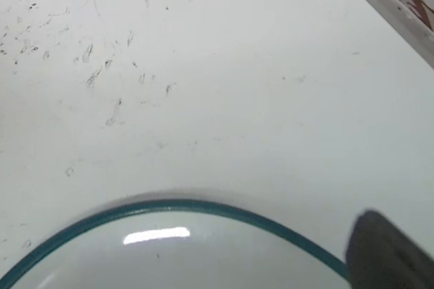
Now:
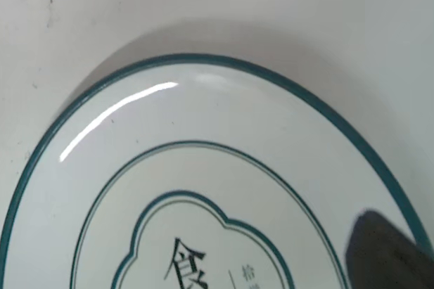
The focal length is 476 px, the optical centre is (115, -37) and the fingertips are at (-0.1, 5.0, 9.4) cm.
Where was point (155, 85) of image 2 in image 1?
[225, 236]
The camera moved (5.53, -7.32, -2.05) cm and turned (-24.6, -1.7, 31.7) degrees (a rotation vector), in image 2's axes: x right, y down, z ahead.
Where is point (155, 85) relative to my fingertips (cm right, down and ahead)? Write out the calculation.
In image 1: (225, 236)
Lens distortion: small
Corrected for the turn = (225, 236) rotated by (24.6, 1.7, -31.7) degrees = (291, -72)
Shift in y = -72 - 85 = -157 px
Pixels from centre = -72 - (-37) = -35 px
Depth = (focal length · move down - pixels from centre · move ahead) / shift = (476 · (-7.32) - (-35) · (-2.05)) / (-157) = (-3484.32 - 71.75) / (-157) = -3556.07 / (-157) = 22.7 cm
Right of the camera ≈ 1.9 cm
Down from the camera ≈ 5.4 cm
Offset = (right, down, depth) - fingertips = (1.9, 5.4, 22.7) - (-0.1, 5.0, 9.4) = (2.0, 0.4, 13.3) cm
Between the fingers? no
